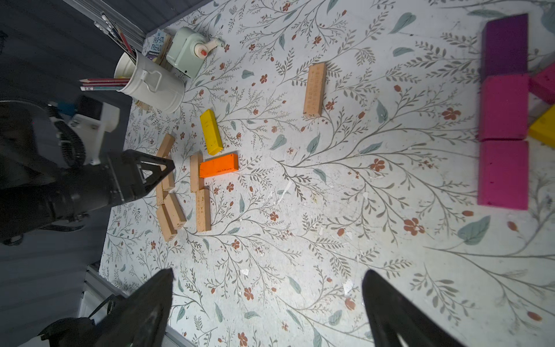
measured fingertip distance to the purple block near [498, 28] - 0.32 m
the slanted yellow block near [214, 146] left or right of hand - left
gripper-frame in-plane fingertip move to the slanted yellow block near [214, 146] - left by 0.11 m, down by 0.04 m
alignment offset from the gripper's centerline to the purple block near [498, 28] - right by 0.24 m, up by 0.12 m
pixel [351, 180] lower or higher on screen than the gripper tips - higher
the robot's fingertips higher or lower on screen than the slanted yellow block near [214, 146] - lower
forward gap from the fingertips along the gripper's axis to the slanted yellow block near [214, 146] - 0.30 m
